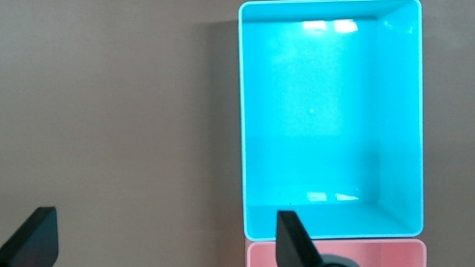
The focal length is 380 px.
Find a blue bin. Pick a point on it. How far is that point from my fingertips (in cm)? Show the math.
Where the fingertips would meet: pixel (169, 218), depth ≈ 16.4 cm
Blue bin: pixel (330, 68), depth ≈ 59.0 cm
Forward = object depth - fingertip depth = 59.0 - 16.4 = 42.6 cm
Right of the fingertips ≈ 22.6 cm
Down from the fingertips ≈ -8.1 cm
Total distance = √(forward² + right² + down²) = √(42.6² + 22.6² + (-8.1)²) = 48.9 cm
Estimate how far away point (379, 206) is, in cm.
58.4
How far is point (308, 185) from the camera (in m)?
0.596
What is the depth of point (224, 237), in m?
0.601
